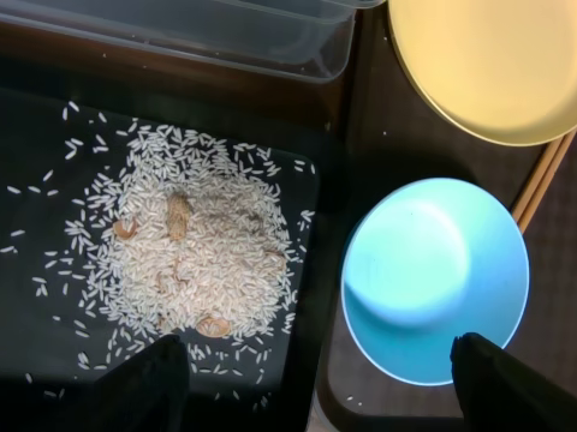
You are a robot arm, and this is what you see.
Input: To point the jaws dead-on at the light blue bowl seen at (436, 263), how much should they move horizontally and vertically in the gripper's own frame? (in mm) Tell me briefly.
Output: The gripper should go 82 millimeters right and 74 millimeters down.
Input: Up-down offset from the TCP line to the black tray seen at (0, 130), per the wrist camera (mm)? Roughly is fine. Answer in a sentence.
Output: For the arm to point straight at the black tray seen at (0, 130), its up/down shift in the gripper's own frame is 22 millimeters up.
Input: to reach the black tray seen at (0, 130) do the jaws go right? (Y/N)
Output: N.
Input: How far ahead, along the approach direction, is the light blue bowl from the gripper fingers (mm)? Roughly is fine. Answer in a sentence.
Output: Counting only the direction the gripper points, the light blue bowl is ahead of the jaw tips by 155 millimeters.
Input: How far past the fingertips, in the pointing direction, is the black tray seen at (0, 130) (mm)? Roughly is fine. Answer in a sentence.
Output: Along the gripper's pointing direction, the black tray seen at (0, 130) lies ahead of the fingertips by 137 millimeters.
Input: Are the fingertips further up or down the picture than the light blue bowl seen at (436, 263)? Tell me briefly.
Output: The fingertips are further down in the picture.
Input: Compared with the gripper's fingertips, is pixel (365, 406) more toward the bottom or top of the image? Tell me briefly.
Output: Pixel (365, 406) is closer to the bottom edge than the gripper's fingertips.
